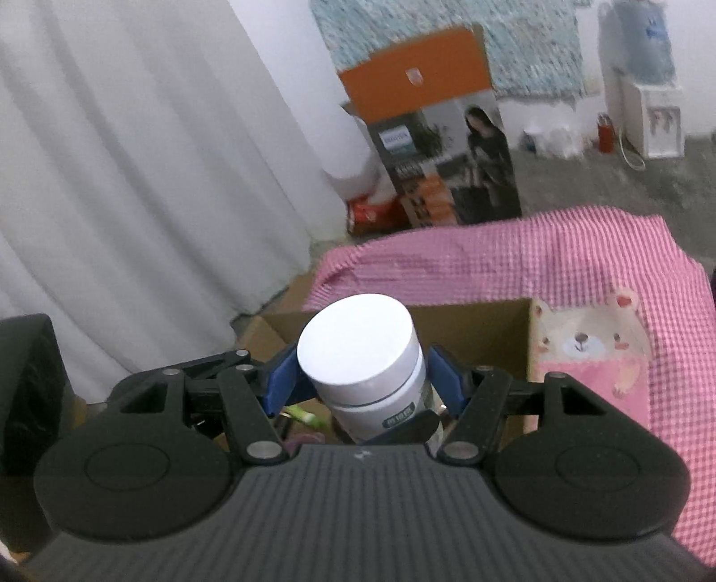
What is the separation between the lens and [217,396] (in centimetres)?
8.2

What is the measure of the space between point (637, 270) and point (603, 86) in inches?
59.41

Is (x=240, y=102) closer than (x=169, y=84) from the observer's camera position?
No

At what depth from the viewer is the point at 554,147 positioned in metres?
1.392

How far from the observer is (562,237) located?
1.324 feet

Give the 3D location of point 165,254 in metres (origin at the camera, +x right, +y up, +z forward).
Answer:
(-0.762, 0.087, 1.127)

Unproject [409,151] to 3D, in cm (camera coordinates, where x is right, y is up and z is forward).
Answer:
(15.8, 43.6, 110.3)

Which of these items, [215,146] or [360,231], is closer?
[215,146]

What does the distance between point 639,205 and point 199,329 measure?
6.037ft

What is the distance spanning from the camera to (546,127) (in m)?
1.424

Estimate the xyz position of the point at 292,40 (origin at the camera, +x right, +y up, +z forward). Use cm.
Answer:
(-33.6, 111.9, 127.1)

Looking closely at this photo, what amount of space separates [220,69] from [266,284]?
1.017m

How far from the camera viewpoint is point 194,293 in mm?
1233

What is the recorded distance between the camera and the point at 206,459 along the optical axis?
0.164ft

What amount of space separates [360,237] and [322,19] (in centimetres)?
123.0

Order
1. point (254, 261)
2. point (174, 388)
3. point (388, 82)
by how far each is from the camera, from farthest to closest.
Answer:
point (254, 261) > point (388, 82) > point (174, 388)

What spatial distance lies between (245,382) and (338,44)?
6.259 feet

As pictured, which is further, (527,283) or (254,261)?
(254,261)

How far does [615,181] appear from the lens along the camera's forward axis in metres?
1.097

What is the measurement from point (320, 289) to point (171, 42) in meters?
1.296

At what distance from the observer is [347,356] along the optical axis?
11.5cm

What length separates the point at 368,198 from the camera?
5.026 ft

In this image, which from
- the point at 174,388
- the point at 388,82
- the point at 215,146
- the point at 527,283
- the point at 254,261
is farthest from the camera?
the point at 254,261
